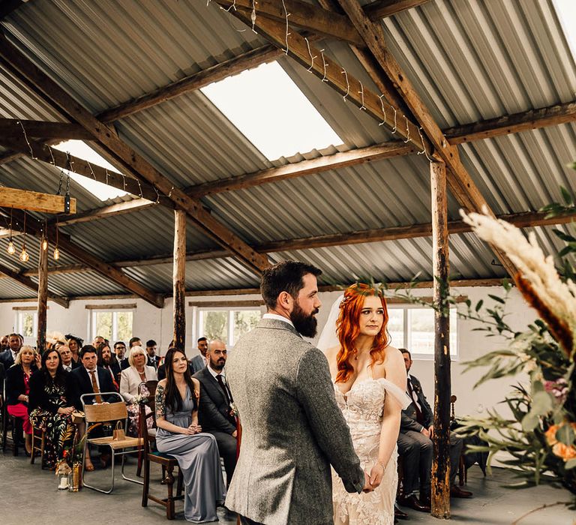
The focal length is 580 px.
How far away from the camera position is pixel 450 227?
25.1 feet

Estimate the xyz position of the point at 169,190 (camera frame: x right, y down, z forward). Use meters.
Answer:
(-1.77, -1.06, 8.69)

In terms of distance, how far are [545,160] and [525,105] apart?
0.81 meters

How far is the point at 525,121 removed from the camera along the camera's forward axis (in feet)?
18.2

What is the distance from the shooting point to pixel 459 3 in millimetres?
4719

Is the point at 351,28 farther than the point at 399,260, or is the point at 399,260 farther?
the point at 399,260

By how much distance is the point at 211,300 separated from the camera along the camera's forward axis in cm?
1267

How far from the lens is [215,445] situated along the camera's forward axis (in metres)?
5.29

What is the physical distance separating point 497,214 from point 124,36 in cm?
486

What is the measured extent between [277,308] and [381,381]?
1.04 m

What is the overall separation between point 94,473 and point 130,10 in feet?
16.6

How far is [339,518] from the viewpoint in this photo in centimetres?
289

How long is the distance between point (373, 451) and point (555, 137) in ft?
13.9

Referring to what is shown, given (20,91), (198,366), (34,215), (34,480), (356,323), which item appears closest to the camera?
(356,323)

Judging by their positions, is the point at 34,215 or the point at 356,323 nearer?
the point at 356,323

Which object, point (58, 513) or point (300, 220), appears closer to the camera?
point (58, 513)

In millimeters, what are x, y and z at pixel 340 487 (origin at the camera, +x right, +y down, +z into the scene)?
(262, 1112, 2896)

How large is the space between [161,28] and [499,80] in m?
3.43

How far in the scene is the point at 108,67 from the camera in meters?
7.02

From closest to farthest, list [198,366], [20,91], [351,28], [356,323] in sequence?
1. [356,323]
2. [351,28]
3. [20,91]
4. [198,366]

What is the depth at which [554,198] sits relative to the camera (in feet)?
21.7

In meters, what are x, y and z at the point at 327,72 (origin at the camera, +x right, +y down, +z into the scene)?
(0.32, -1.56, 4.81)

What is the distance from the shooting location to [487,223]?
958 mm
